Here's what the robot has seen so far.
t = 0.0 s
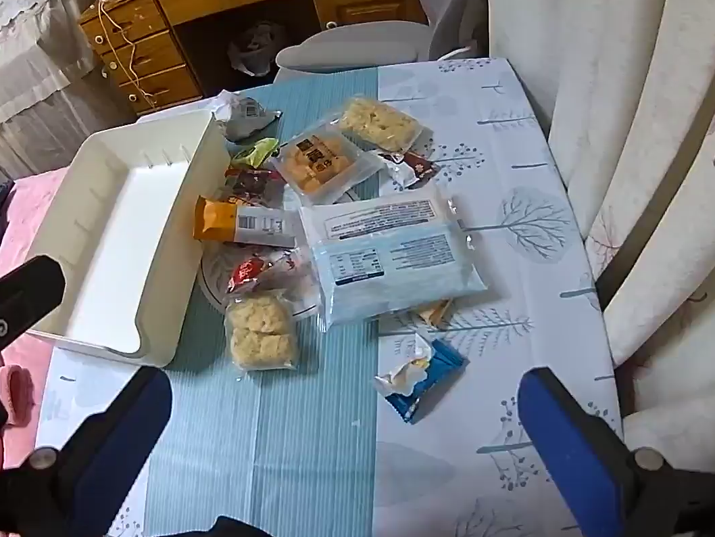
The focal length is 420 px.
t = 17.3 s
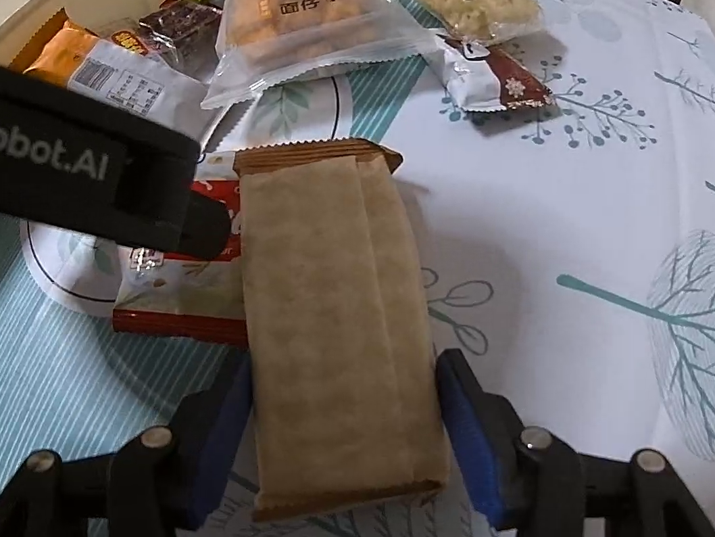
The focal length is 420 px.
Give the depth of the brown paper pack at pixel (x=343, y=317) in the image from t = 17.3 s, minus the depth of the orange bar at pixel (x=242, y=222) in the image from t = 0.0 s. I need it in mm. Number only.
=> -308
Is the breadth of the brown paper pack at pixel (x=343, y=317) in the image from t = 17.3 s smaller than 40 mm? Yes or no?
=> No.
